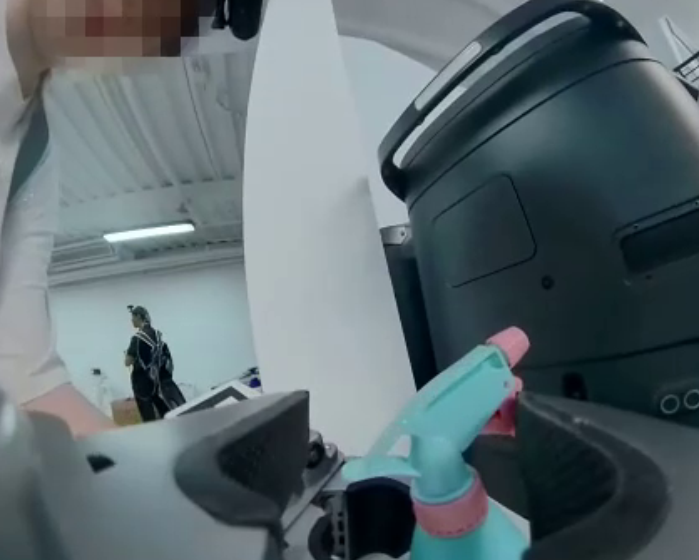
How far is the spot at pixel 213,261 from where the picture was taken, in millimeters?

It's about 3828 millimeters away.

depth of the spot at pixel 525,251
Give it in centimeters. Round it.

I'd estimate 25 centimeters.

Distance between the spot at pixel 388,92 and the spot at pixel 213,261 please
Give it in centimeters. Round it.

Somewhere around 337 centimeters.

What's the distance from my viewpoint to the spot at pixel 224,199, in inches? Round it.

Looks like 113 inches.

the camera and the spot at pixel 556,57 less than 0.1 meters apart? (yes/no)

no

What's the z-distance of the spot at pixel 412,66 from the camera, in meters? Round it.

The spot at pixel 412,66 sits about 2.21 meters away.

